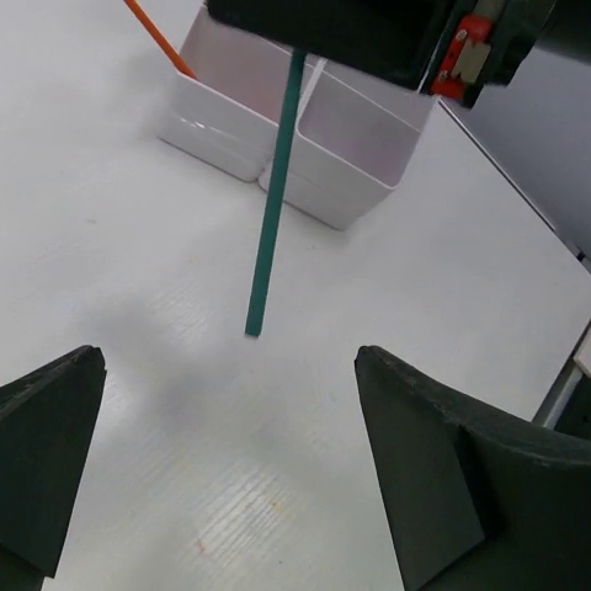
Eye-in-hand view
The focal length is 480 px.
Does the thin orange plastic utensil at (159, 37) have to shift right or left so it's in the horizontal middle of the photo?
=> right
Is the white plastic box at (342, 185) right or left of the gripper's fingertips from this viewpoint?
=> right
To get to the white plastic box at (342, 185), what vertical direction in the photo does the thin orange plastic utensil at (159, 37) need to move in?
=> down
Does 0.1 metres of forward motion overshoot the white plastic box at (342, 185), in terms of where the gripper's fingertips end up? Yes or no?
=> no
